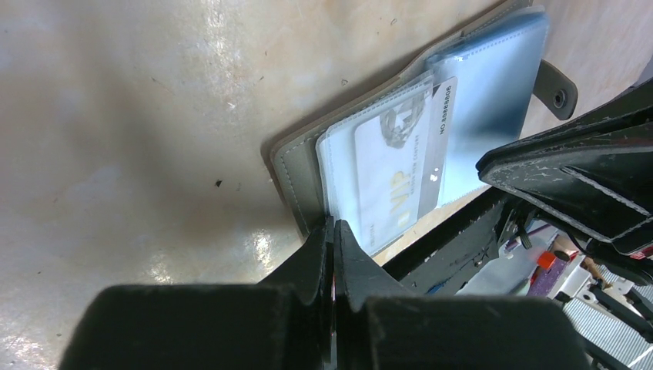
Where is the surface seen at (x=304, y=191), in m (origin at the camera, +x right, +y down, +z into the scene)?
(-0.011, 0.003, 0.130)

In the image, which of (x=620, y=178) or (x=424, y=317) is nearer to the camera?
(x=424, y=317)

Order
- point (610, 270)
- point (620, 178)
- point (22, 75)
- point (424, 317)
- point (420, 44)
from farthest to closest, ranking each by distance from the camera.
1. point (610, 270)
2. point (620, 178)
3. point (420, 44)
4. point (22, 75)
5. point (424, 317)

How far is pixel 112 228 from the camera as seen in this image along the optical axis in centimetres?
9.1

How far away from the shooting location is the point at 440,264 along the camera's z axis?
300mm

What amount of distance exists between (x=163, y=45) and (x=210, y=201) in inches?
1.92

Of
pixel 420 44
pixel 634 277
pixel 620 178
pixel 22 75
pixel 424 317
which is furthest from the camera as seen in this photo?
pixel 634 277

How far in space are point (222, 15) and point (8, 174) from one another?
60 mm

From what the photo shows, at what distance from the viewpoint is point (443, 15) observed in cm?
13.6

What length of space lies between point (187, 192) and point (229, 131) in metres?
0.023

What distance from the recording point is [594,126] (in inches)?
6.03

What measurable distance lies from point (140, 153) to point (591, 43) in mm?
342

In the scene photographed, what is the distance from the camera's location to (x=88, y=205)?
0.278 ft

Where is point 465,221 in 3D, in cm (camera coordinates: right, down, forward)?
(12.0, 3.3, 29.9)

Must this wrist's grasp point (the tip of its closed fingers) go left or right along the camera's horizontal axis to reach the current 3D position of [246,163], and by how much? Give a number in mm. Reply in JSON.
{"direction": "left", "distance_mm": 28}

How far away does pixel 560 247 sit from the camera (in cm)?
76.3

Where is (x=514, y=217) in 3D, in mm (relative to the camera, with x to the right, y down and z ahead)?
(202, 36, 366)

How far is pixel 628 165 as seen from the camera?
15.4 cm

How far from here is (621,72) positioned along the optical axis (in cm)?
39.3

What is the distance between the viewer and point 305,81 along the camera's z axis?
0.357ft

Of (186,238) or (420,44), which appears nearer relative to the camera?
(186,238)

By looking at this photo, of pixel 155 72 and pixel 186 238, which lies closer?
pixel 155 72

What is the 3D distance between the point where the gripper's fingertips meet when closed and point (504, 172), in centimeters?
8.9

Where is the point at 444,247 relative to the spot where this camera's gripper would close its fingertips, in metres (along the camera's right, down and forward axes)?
(0.097, 0.035, 0.136)

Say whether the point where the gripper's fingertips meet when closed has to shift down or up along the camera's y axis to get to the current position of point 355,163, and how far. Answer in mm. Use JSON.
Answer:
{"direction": "up", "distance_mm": 28}

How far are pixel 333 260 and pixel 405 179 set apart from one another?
0.249ft
